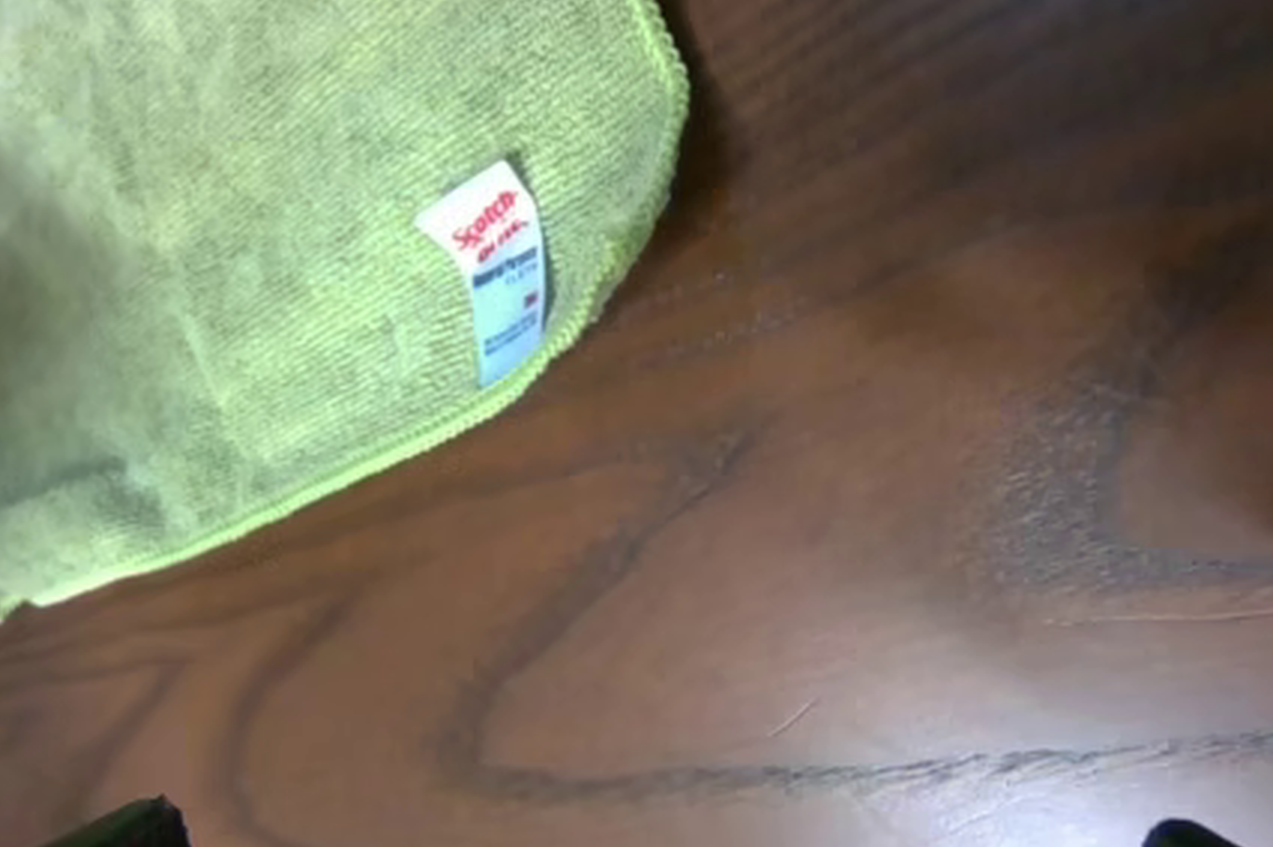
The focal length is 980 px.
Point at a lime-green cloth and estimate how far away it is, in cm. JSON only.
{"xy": [136, 172], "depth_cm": 24.2}
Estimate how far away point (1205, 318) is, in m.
0.130
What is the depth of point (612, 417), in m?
0.184
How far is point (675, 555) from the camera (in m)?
0.181
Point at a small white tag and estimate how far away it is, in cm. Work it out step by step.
Pixel: (480, 222)
Edges: (465, 185), (531, 355)
Span in the image = √((531 - 465)² + (355 - 185)²) = 182 px
Actual span ≈ 3.5 cm
Depth = focal length · actual span / span in the image = 980 · 3.5 / 182 = 18.8 cm
